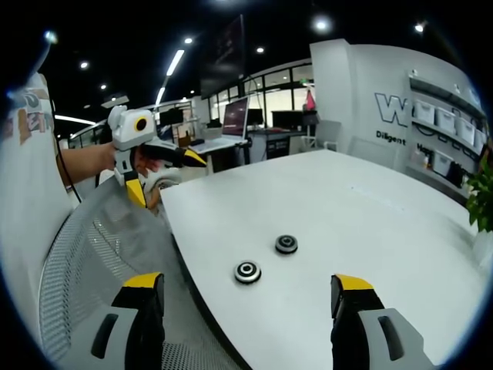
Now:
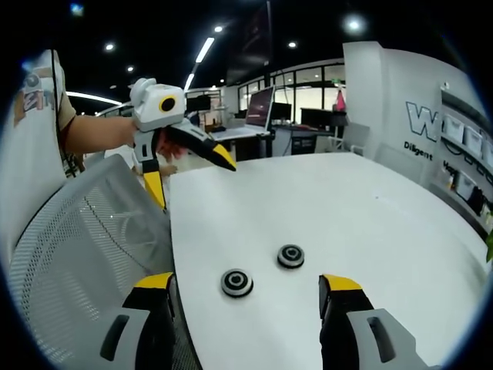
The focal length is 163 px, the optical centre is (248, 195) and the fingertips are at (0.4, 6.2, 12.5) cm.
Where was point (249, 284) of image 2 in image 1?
[258, 271]
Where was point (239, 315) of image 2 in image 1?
[253, 299]
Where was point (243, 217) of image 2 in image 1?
[237, 218]
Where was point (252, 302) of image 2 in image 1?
[262, 286]
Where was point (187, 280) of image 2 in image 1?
[202, 275]
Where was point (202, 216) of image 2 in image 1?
[199, 221]
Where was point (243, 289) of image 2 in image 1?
[253, 275]
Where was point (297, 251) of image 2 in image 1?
[291, 239]
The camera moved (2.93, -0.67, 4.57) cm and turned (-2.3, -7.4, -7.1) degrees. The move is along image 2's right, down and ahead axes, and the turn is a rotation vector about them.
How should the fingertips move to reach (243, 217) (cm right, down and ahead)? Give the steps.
Same point in image 1: (237, 218)
Lens distortion: too large to triangulate
Estimated depth ≈ 34.6 cm
Right of the camera = (x − centre x) × depth ÷ focal length = (243 − 248) × 34.6 ÷ 163 = -1.1 cm
Down from the camera = (y − centre y) × depth ÷ focal length = (217 − 195) × 34.6 ÷ 163 = 4.7 cm
Offset = (right, down, depth) − fingertips = (-1.1, 4.7, 34.6) − (0.4, 6.2, 12.5) = (-1.5, -1.5, 22.1) cm
Between the fingers? no
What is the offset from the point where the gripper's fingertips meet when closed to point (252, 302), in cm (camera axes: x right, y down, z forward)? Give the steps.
Same point in image 1: (262, 286)
Lens distortion: too large to triangulate
Estimated depth ≈ 18.2 cm
Right of the camera ≈ 0.5 cm
Down from the camera ≈ 14.1 cm
Offset = (right, down, depth) − fingertips = (0.5, 14.1, 18.2) − (0.4, 6.2, 12.5) = (0.1, 7.9, 5.7) cm
Between the fingers? no
